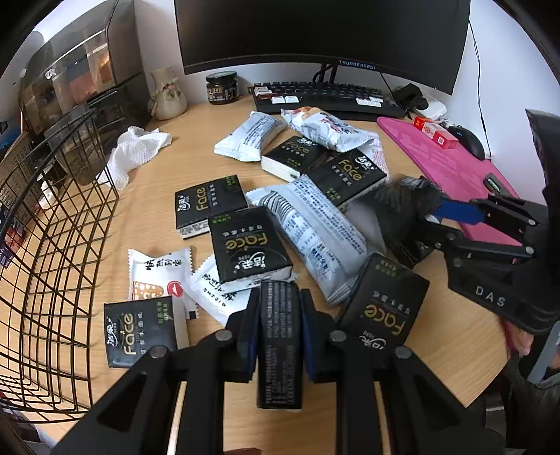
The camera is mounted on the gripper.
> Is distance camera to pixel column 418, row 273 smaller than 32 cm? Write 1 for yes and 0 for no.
1
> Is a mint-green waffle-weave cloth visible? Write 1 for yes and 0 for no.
0
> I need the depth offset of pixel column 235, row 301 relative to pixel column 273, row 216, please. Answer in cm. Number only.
-2.6
